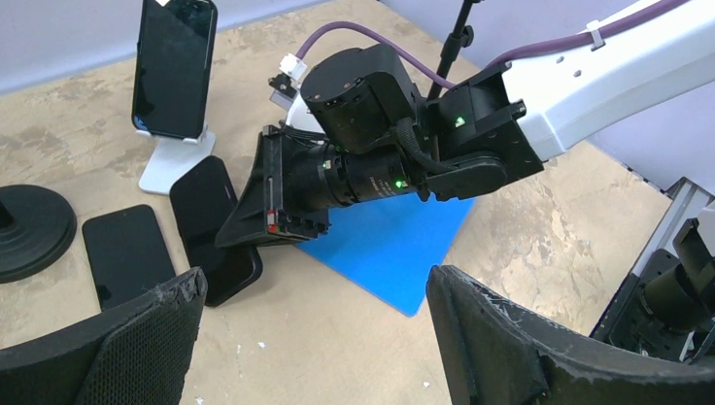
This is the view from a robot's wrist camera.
So how far away from us is the spot at 355,342 in this picture? (Unit: cm)
=> Approximately 41.9 cm
How far from the camera would you say the spot at 312,283 is? (Unit: cm)
=> Approximately 44.9 cm
What's the z-distance of the spot at 476,11 from the camera? (Unit: cm)
=> Approximately 80.3 cm
Kindly provide the distance between the spot at 259,109 and the spot at 267,118. (Unit: cm)
=> Approximately 2.1 cm
